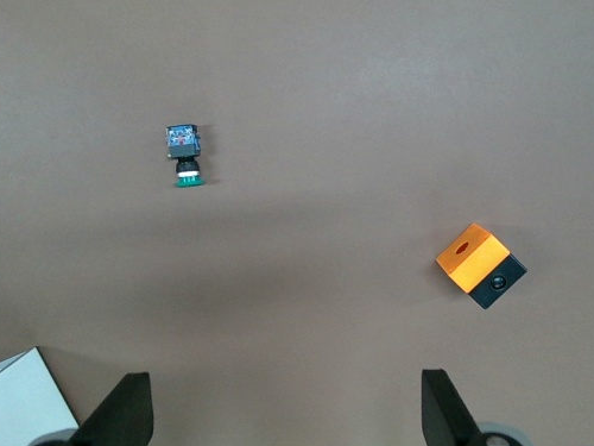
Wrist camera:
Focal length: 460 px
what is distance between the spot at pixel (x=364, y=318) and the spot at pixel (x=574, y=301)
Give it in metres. Approximately 0.291 m.
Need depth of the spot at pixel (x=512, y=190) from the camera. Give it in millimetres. Approximately 594 mm.
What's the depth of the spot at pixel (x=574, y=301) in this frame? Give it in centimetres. Approximately 61.7 cm.
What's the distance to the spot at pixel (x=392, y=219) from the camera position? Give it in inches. Approximately 24.2 in.
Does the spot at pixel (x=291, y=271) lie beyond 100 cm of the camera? No.
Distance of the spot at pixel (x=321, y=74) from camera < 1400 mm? Yes.
